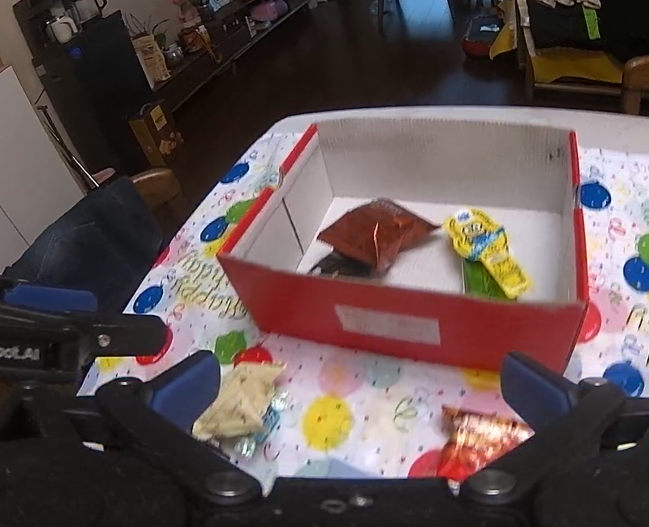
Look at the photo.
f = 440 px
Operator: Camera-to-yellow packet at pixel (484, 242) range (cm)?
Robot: The image puts the yellow packet at pixel (484, 242) at a depth of 39.0 centimeters.
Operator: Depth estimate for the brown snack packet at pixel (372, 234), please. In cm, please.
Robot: By my estimate, the brown snack packet at pixel (372, 234) is 41.2 centimeters from the camera.
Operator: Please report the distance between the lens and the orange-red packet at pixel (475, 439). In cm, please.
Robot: The orange-red packet at pixel (475, 439) lies at roughly 27.2 centimeters from the camera.
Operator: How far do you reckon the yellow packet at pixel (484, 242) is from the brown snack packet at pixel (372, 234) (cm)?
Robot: The real-world distance between the yellow packet at pixel (484, 242) and the brown snack packet at pixel (372, 234) is approximately 10.5 centimeters.
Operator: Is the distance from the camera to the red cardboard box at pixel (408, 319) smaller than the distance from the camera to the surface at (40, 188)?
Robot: Yes
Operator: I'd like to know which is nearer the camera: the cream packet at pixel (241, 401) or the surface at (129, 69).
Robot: Checking the cream packet at pixel (241, 401) against the surface at (129, 69), the one with less depth is the cream packet at pixel (241, 401).
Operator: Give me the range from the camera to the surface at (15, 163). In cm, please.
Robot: The z-distance from the camera to the surface at (15, 163) is 159.1 centimeters.
